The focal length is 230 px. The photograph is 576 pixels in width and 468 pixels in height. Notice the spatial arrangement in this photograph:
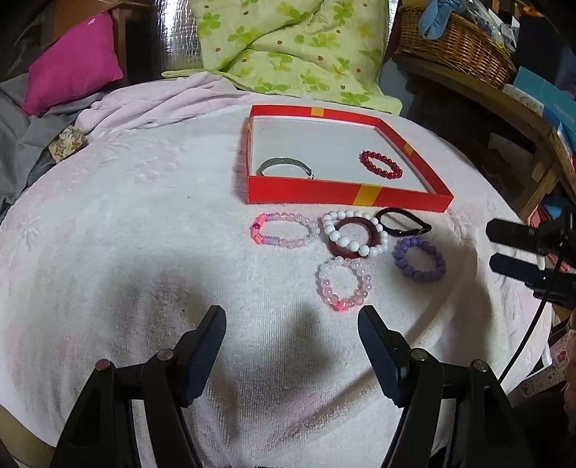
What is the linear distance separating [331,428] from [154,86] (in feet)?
2.450

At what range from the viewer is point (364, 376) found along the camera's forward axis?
0.131 metres

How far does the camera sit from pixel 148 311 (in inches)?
5.71

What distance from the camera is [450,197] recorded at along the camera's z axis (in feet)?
0.819

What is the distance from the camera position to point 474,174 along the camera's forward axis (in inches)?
17.05

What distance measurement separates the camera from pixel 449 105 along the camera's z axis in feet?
2.690

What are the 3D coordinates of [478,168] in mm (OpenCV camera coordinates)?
(757, -280, 658)

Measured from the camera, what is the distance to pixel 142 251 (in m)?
0.180

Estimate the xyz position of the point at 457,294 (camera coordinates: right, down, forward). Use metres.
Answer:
(0.167, 0.057, 0.176)

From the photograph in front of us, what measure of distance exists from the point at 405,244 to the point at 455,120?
1045mm

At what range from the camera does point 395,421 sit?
0.350 feet

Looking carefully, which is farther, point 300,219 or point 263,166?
point 263,166

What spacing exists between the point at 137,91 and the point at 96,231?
511mm

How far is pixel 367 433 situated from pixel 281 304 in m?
0.115

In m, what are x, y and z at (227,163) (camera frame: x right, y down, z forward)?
(-0.080, -0.095, 0.291)

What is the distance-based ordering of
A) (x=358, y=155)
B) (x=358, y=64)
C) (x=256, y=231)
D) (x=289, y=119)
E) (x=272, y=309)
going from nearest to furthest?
(x=272, y=309) < (x=256, y=231) < (x=358, y=155) < (x=289, y=119) < (x=358, y=64)

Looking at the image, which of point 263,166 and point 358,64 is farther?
point 358,64

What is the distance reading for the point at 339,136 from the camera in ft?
1.212

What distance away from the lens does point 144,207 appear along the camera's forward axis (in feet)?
0.721

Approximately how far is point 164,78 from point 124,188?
2.010 ft

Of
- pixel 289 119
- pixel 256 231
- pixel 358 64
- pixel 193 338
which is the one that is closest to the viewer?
pixel 193 338

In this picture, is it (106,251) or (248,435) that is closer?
(248,435)

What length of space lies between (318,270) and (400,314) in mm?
79
